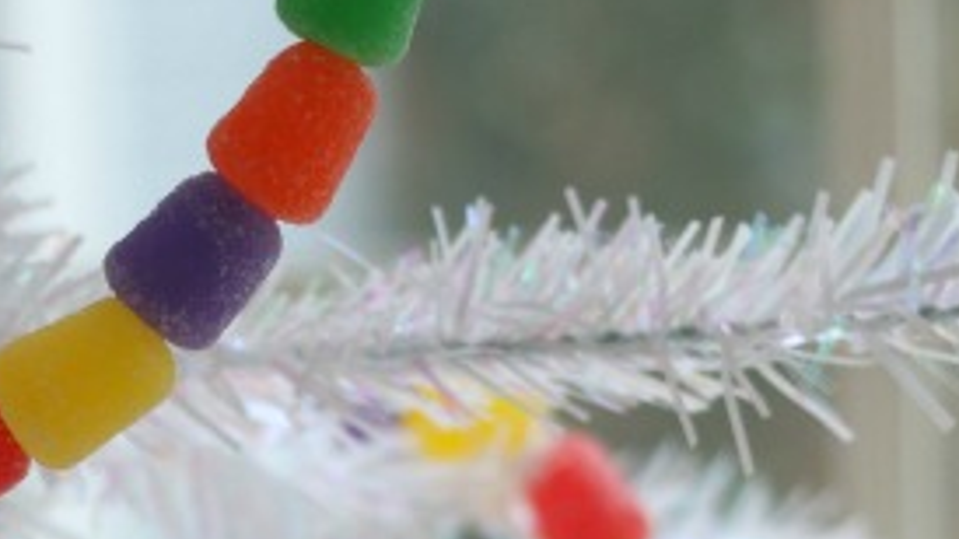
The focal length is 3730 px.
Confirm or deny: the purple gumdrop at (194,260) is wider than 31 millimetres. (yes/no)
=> no
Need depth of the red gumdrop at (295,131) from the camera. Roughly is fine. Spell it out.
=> three hundred eleven millimetres
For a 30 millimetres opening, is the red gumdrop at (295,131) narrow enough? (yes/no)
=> yes
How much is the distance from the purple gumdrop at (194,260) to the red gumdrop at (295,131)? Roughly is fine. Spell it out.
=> fourteen millimetres
